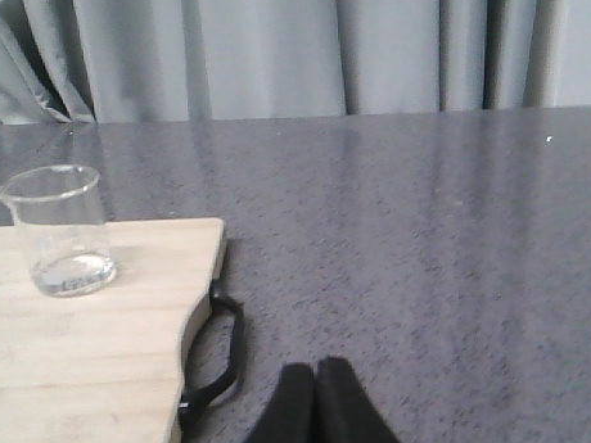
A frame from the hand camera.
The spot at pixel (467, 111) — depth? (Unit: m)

Somewhere near 0.740 m.

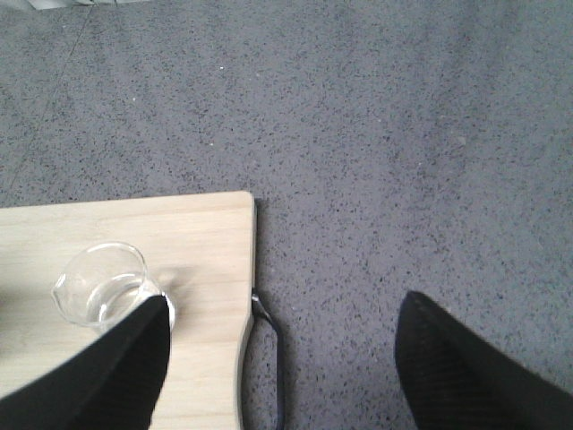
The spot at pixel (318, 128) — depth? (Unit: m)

Somewhere near 0.406 m.

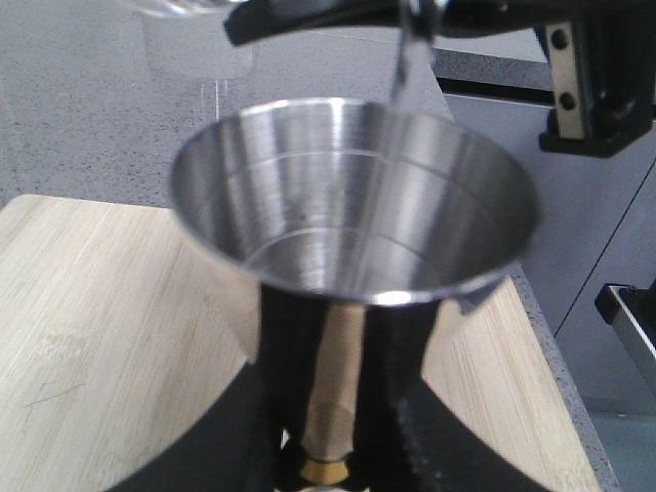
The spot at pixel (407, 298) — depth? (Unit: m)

Somewhere near 0.061 m.

